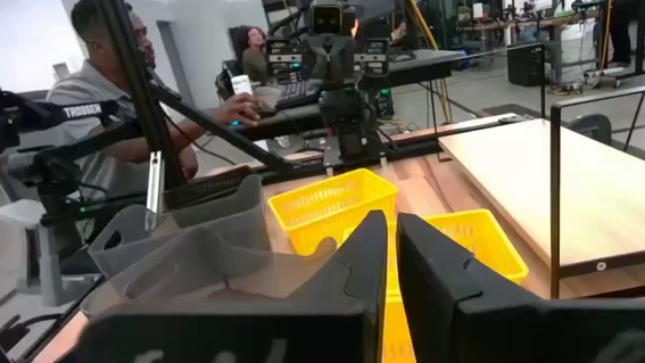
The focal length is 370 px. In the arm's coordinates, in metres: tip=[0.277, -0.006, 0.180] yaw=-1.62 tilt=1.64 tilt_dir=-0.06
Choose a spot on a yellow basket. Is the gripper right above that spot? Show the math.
Yellow basket: at (471, 227)
Where the gripper would land: below the image
Error right in the image ≈ 0.080 m
Error up in the image ≈ 0.247 m
Image right, in the arm's axes = (cos(yaw), sin(yaw)) = (cos(-1.62), sin(-1.62)) = (-0.049, -0.999)
Image up, in the arm's axes = (-sin(yaw), cos(yaw)) = (0.999, -0.049)
Move = error right · image right + error up · image up = 0.080 · (-0.049, -0.999) + 0.247 · (0.999, -0.049) = (0.243, -0.092) m
Target = tip + move = (0.277, -0.006) + (0.243, -0.092) = (0.520, -0.098) m
Length of the move = √(0.243² + (-0.092)²) = 0.260 m
Lined up (within 0.02 m)? 0.260 ≥ 0.02, so no
